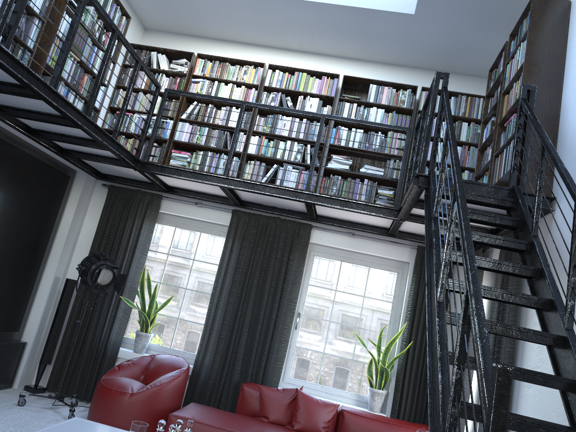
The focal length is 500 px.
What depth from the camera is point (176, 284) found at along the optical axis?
5799 mm

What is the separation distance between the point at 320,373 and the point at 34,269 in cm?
329

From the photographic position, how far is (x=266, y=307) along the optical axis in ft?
17.7

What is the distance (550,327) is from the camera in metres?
2.41

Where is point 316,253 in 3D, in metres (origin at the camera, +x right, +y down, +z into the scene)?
(0.32, 0.66, 5.70)

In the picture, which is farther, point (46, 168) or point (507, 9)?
point (46, 168)

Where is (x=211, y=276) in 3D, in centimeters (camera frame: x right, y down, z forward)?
(-88, 93, 578)

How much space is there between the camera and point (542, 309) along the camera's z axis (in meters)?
2.52

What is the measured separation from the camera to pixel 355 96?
5.72 m

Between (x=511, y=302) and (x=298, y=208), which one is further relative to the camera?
(x=298, y=208)

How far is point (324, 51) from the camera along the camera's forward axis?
6.11 metres

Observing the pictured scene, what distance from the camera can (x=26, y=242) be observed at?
5182 mm

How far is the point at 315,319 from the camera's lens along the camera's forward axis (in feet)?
18.2

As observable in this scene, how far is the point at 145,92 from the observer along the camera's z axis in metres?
6.08

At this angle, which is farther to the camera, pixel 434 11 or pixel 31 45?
pixel 434 11

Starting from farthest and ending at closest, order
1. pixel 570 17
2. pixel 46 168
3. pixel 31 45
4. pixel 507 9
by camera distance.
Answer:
1. pixel 46 168
2. pixel 507 9
3. pixel 31 45
4. pixel 570 17

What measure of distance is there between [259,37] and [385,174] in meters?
2.31

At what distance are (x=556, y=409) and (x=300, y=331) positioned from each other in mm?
3048

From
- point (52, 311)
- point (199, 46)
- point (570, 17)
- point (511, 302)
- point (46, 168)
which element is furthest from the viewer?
point (199, 46)

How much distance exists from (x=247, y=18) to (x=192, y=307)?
134 inches

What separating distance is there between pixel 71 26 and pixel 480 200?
3.14 m

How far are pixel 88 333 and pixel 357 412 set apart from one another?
3031 millimetres

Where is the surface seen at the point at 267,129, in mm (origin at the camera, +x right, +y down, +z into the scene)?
(-236, -763, 5730)
